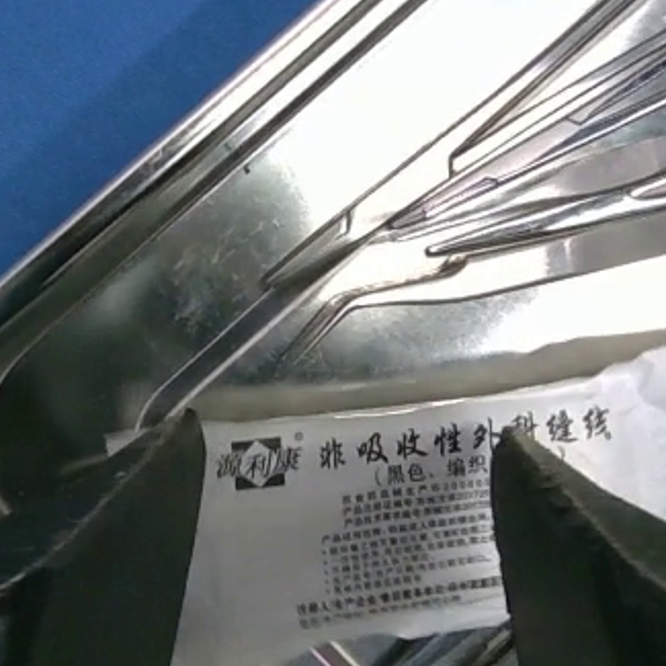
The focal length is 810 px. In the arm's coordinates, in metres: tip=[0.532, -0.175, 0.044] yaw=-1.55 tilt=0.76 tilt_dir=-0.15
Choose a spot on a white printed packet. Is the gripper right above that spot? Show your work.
White printed packet: at (347, 527)
Where the gripper would land: (336, 432)
Gap right in the picture ≈ 0.002 m
Gap up in the picture ≈ -0.018 m
Picture right, in the arm's axes = (cos(yaw), sin(yaw)) = (cos(-1.55), sin(-1.55)) = (0.021, -1.000)
Picture up, in the arm's axes = (-sin(yaw), cos(yaw)) = (1.000, 0.021)
Move = gap right × picture right + gap up × picture up = 0.002 × (0.021, -1.000) + (-0.018) × (1.000, 0.021) = (-0.018, -0.002) m
Goal = tip + move = (0.532, -0.175) + (-0.018, -0.002) = (0.514, -0.177) m
Distance to move = √((-0.018)² + (-0.002)²) = 0.018 m
Lined up (within 0.02 m)? 0.018 < 0.02, so yes
